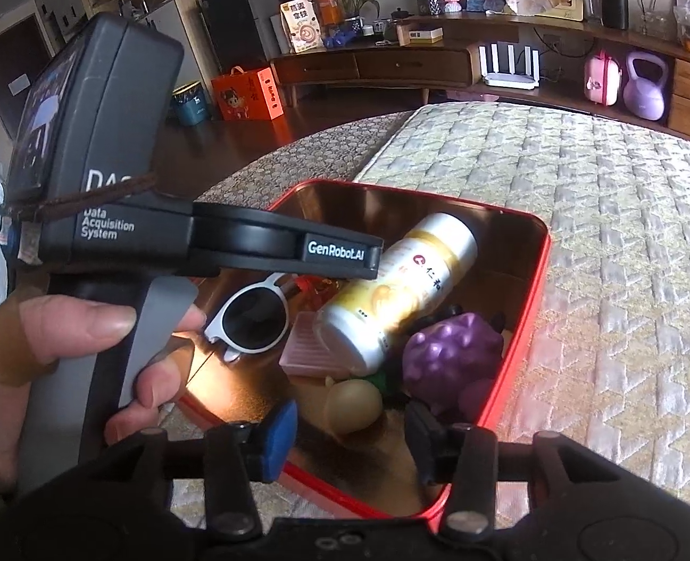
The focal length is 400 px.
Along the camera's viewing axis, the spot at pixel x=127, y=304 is five inches out.
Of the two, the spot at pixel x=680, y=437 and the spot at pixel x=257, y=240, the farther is the spot at pixel x=680, y=437.
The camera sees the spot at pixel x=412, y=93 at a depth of seventy-three inches.
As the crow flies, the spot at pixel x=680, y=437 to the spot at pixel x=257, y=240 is nine inches.
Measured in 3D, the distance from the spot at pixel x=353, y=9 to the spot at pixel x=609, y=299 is eighty-six inches.
